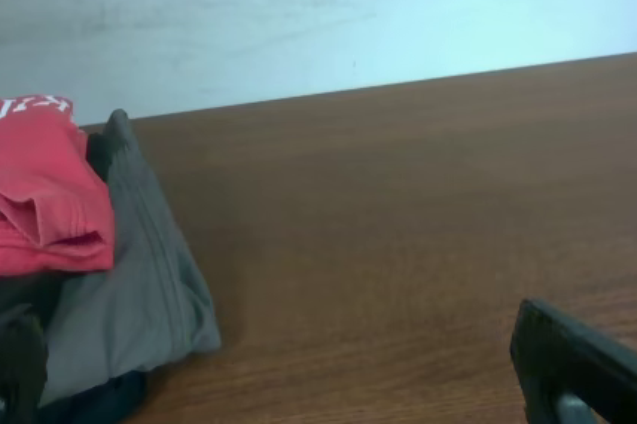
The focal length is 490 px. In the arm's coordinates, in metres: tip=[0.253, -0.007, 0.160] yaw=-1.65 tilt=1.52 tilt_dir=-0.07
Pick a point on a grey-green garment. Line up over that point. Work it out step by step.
Grey-green garment: pixel (134, 317)
Going straight down, the gripper lands: below the image
Offset right in the image ≈ -0.090 m
Offset up in the image ≈ 0.114 m
Image right, in the arm's axes = (cos(yaw), sin(yaw)) = (cos(-1.65), sin(-1.65)) = (-0.079, -0.997)
Image up, in the arm's axes = (-sin(yaw), cos(yaw)) = (0.997, -0.079)
Move = offset right · image right + offset up · image up = -0.090 · (-0.079, -0.997) + 0.114 · (0.997, -0.079) = (0.121, 0.081) m
Goal = tip + move = (0.253, -0.007) + (0.121, 0.081) = (0.374, 0.074) m
Distance to move = √(0.121² + 0.081²) = 0.146 m
Already lined up (within 0.02 m)? 0.146 ≥ 0.02, so no
